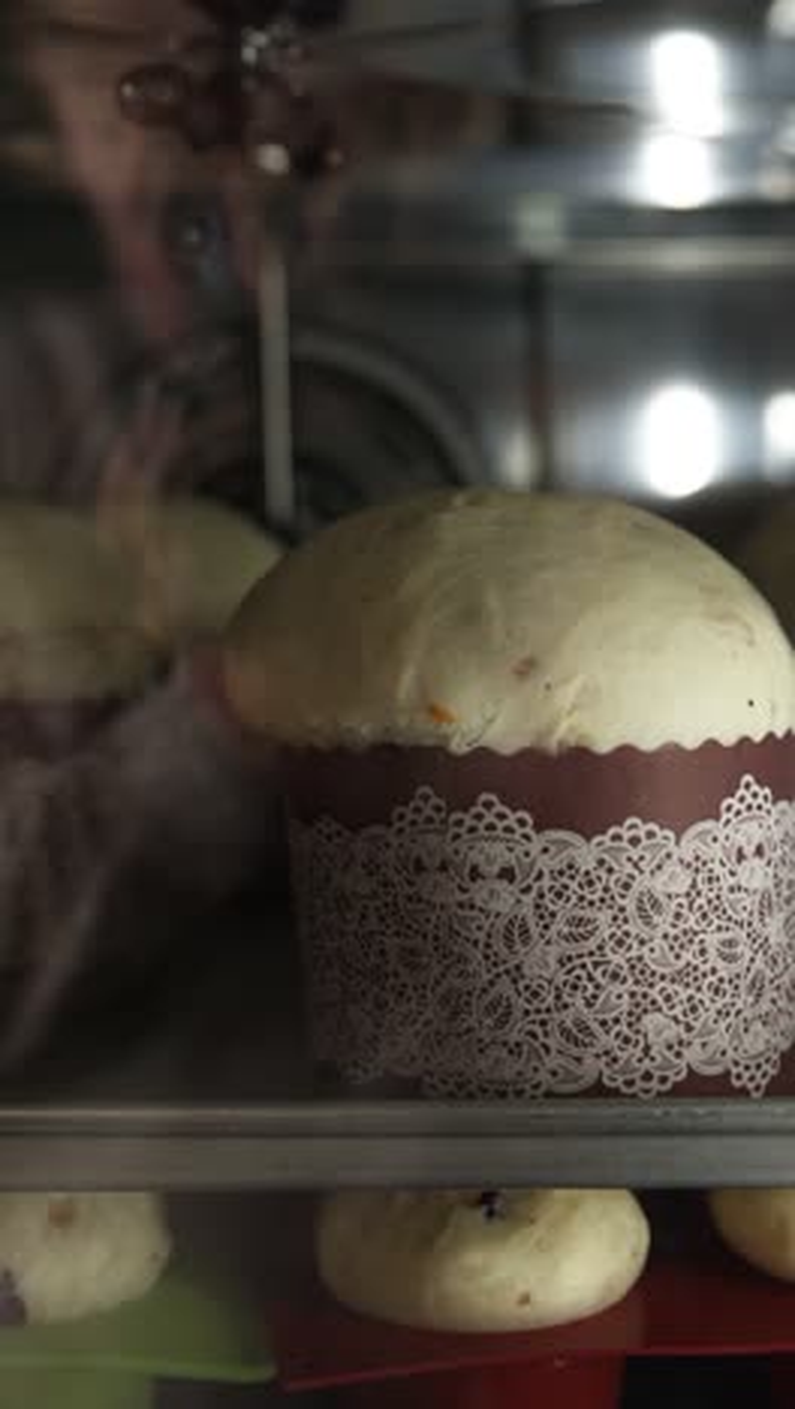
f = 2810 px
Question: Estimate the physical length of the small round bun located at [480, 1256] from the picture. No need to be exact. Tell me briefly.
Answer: around 75 mm

